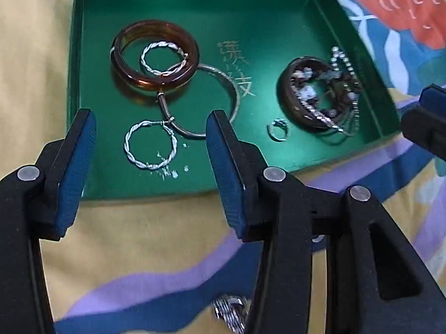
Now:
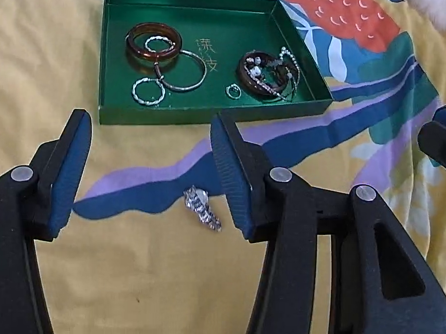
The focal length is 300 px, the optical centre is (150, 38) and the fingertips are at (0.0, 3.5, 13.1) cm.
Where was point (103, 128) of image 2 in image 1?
[85, 214]
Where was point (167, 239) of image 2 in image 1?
out of view
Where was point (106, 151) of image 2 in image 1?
[92, 252]
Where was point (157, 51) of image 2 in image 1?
[161, 73]
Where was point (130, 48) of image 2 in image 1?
[117, 69]
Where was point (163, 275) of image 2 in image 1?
out of view
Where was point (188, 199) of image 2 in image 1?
[217, 311]
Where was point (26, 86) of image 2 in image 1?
out of view
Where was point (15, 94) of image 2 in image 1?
out of view
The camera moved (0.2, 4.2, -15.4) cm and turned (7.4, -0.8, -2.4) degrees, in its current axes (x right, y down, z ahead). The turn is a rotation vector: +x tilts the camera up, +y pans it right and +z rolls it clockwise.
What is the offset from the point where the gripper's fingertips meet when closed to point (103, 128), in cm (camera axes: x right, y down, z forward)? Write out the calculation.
In image 1: (85, 214)
Lens distortion: too large to triangulate
Estimated depth ≈ 31.6 cm
Right of the camera ≈ -5.1 cm
Down from the camera ≈ 9.9 cm
From the fingertips = (right, down, depth) − fingertips = (-5.1, 9.9, 31.6) − (0.0, 3.5, 13.1) = (-5.1, 6.4, 18.5) cm
Is that point where the fingertips would close? no
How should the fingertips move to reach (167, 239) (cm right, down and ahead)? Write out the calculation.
In image 1: out of view, so can't triangulate
Estimated depth ≈ 23.4 cm
Right of the camera ≈ 1.5 cm
Down from the camera ≈ 18.8 cm
From the fingertips = (right, down, depth) − fingertips = (1.5, 18.8, 23.4) − (0.0, 3.5, 13.1) = (1.5, 15.3, 10.3) cm
Is that point where the fingertips would close? no
